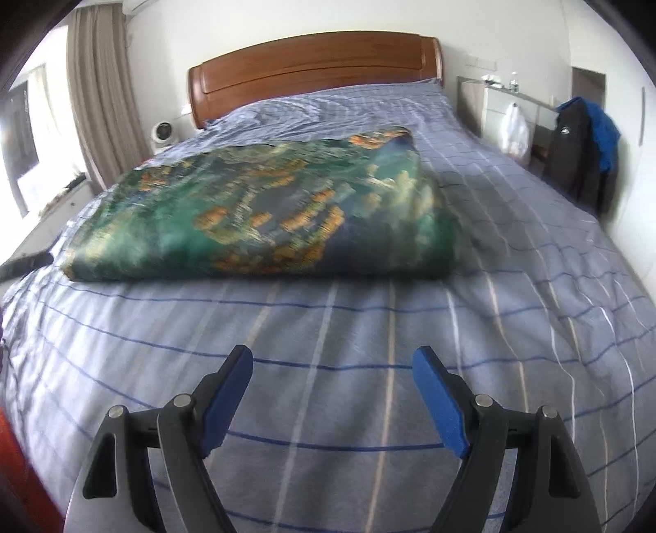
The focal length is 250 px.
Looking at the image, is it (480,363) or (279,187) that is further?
(279,187)

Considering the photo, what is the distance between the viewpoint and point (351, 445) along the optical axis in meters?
0.118

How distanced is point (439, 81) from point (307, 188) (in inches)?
69.20

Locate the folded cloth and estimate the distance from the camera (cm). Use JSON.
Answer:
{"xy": [263, 213], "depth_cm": 19.6}

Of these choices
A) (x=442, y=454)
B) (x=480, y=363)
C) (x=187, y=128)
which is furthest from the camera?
(x=187, y=128)

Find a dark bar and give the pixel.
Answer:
(27, 263)

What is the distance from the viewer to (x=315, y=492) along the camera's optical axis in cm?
9.8

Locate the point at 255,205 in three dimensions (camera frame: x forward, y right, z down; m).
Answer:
(0.202, -0.065, -0.066)

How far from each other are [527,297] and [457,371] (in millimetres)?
107

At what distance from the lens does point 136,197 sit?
28.3 cm

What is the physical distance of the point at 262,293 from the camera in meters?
0.204

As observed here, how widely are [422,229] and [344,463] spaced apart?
17.1 centimetres

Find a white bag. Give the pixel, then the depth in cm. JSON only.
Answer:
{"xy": [515, 131], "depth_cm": 101.3}

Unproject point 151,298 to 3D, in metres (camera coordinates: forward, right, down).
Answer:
(0.208, -0.181, 0.016)

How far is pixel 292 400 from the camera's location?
140mm

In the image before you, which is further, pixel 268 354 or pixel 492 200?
pixel 492 200

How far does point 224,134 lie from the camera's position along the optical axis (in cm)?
94.2

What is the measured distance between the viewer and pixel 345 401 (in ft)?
0.455

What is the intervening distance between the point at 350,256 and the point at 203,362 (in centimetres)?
13.5

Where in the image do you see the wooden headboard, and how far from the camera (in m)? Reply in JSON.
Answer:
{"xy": [316, 66], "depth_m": 1.211}

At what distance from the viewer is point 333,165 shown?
0.862 feet

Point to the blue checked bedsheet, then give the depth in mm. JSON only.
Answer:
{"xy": [369, 328], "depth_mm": 176}
